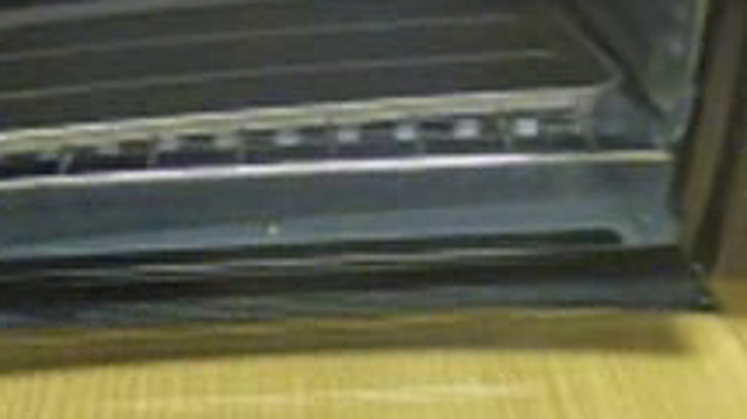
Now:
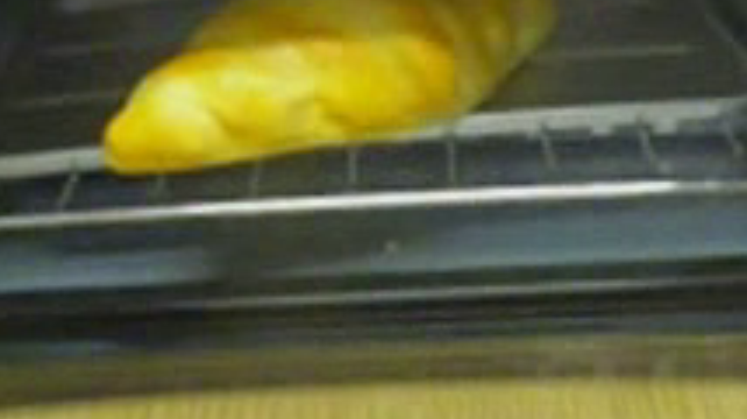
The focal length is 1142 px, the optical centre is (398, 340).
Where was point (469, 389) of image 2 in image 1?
[345, 360]
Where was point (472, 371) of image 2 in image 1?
[348, 345]
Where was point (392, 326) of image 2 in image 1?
[274, 297]
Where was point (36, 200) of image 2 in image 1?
out of view
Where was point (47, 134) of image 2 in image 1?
out of view
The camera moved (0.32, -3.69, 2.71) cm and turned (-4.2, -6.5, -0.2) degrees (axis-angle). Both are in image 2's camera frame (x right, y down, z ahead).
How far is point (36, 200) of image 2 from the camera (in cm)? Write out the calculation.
Match in image 1: out of view, so can't triangulate
Depth by eye ≈ 31.6 cm
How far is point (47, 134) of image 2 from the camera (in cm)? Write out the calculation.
Match in image 1: out of view, so can't triangulate
Depth by eye ≈ 32.7 cm
